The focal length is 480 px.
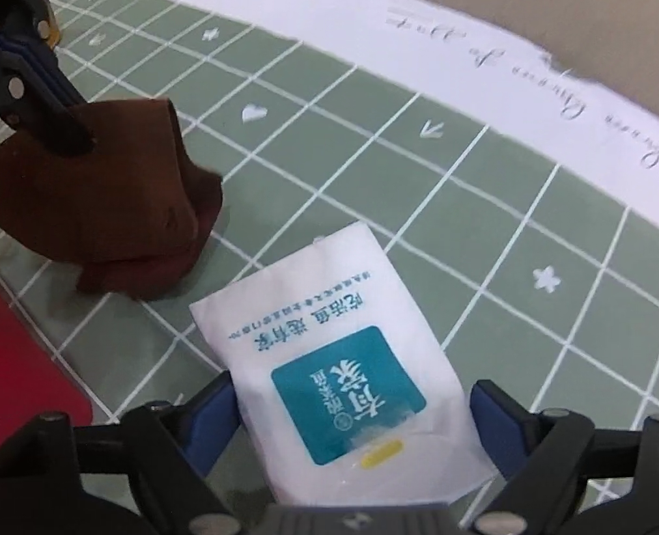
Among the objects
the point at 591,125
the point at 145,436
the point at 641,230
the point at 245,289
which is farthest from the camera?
the point at 591,125

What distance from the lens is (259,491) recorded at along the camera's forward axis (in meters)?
0.177

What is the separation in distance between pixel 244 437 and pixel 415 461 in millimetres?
88

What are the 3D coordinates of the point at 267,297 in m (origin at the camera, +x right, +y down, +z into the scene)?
(-0.019, 0.009, 0.148)

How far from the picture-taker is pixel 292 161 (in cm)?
26.0

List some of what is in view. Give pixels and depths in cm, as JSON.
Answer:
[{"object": "white tissue pack", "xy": [327, 372], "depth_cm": 13.5}, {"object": "brown cloth", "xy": [105, 196], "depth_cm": 18.8}]

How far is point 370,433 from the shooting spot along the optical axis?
0.127 meters

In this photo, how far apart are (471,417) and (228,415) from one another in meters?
0.068

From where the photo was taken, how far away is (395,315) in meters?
0.144

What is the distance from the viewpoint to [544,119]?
270 millimetres

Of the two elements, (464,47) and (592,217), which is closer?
(592,217)

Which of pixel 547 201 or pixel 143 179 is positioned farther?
pixel 547 201

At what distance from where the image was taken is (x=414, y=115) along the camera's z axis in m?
0.274

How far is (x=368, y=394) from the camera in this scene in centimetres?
13.2

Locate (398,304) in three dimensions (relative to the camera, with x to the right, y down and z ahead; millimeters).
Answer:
(21, 11, 146)

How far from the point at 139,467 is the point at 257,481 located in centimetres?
11.8

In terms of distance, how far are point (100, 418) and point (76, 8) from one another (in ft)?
1.322

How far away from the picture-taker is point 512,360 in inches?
7.81
